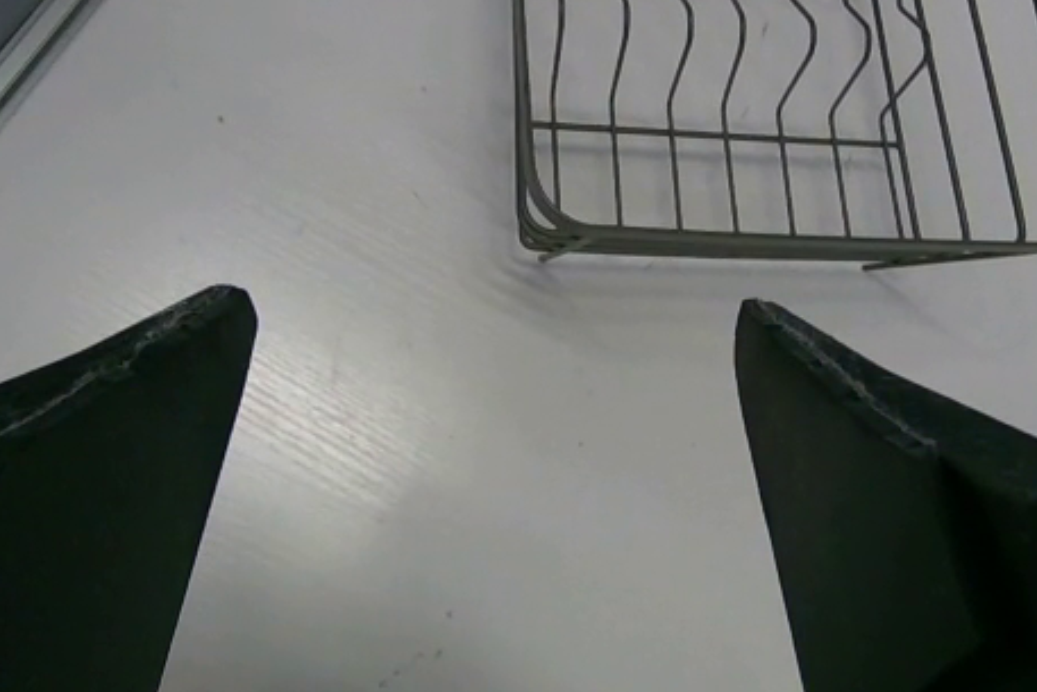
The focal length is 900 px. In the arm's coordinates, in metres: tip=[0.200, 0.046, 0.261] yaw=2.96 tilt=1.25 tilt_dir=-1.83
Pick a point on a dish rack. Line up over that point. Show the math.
Dish rack: at (768, 64)
Spot straight below the gripper: (367, 458)
Offset right in the picture ≈ 0.203 m
Offset up in the picture ≈ 0.216 m
Picture right, in the arm's axes = (cos(yaw), sin(yaw)) = (cos(2.96), sin(2.96)) = (-0.984, 0.181)
Picture up, in the arm's axes = (-sin(yaw), cos(yaw)) = (-0.181, -0.984)
Move = offset right × picture right + offset up × picture up = 0.203 × (-0.984, 0.181) + 0.216 × (-0.181, -0.984) = (-0.239, -0.176) m
Target = tip + move = (0.200, 0.046) + (-0.239, -0.176) = (-0.039, -0.130) m
Distance to move = √((-0.239)² + (-0.176)²) = 0.297 m
Lined up already (within 0.02 m)? 0.297 ≥ 0.02, so no
